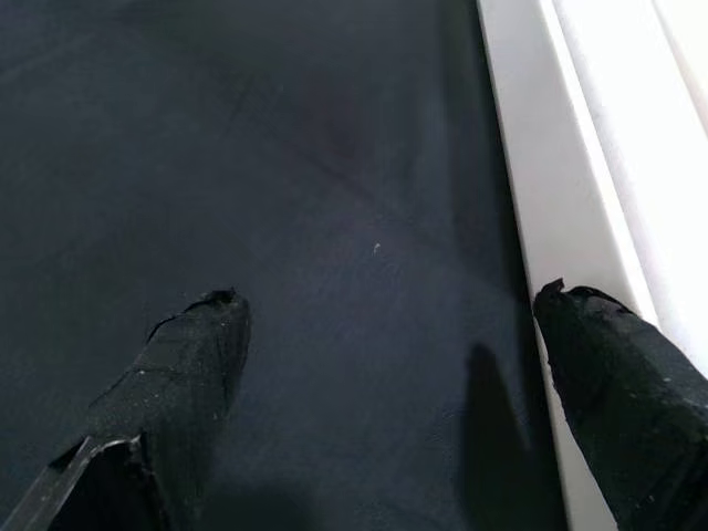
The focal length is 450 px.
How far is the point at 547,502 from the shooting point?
0.393 feet

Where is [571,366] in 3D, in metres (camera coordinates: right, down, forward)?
(0.041, 0.020, 0.085)

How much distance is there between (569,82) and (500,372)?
0.087m

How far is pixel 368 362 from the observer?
13.2cm

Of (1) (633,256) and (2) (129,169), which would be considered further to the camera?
(2) (129,169)

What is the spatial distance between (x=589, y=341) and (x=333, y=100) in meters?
0.141

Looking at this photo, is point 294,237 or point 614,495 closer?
point 614,495

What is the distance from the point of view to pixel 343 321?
0.137m

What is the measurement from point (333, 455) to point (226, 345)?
1.96 inches

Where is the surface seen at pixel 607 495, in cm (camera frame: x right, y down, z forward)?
(4.1, 3.8, 7.3)

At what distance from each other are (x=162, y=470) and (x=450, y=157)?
0.503 ft

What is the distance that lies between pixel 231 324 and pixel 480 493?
0.267ft

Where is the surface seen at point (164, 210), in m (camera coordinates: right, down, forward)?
(-0.062, -0.016, 0.145)

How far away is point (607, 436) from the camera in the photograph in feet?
0.240

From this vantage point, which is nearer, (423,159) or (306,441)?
(306,441)

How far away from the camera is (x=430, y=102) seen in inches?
7.69

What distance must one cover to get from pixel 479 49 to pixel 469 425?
0.595ft

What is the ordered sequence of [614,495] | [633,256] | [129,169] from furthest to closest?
1. [129,169]
2. [633,256]
3. [614,495]

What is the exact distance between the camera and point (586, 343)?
0.080 metres

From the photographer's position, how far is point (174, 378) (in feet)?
0.220

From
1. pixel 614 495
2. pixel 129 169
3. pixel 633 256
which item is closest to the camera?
pixel 614 495

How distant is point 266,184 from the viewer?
6.22 inches

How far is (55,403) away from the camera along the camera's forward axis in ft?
0.358
